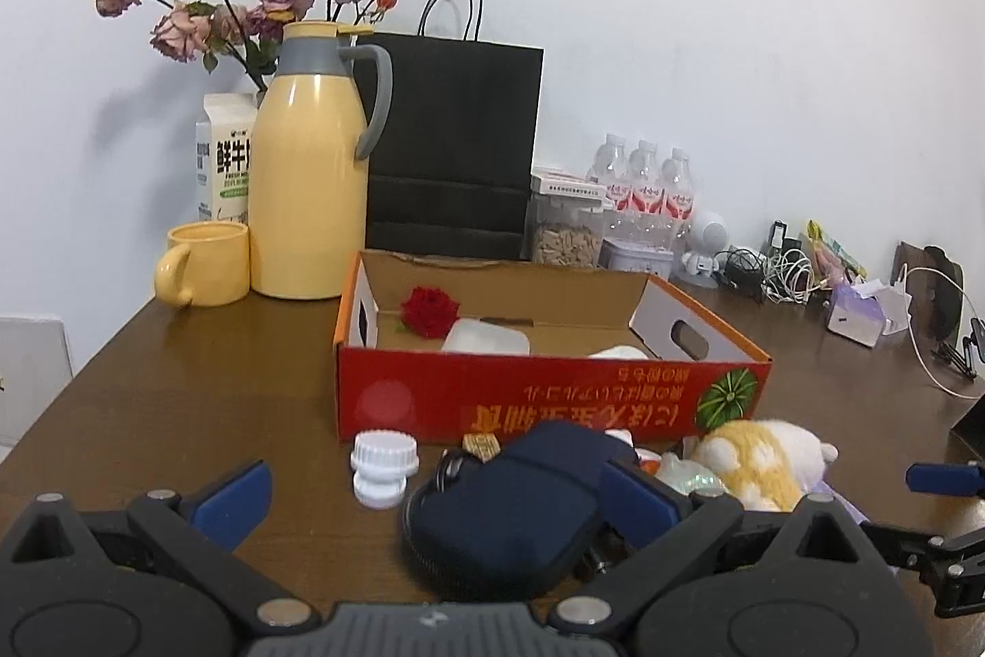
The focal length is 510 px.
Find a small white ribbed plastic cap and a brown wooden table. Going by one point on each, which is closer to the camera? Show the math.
Small white ribbed plastic cap: pixel (384, 469), depth ≈ 28.6 cm
Brown wooden table: pixel (163, 393), depth ≈ 36.1 cm
Compare the depths: 28.6 < 36.1
Answer: small white ribbed plastic cap
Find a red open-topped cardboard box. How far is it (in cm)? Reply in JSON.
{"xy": [506, 393], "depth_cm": 32.2}
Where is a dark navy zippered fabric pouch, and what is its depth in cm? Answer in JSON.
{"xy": [506, 515], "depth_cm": 21.7}
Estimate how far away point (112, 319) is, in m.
0.81
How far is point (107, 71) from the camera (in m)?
0.64
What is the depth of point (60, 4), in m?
0.57
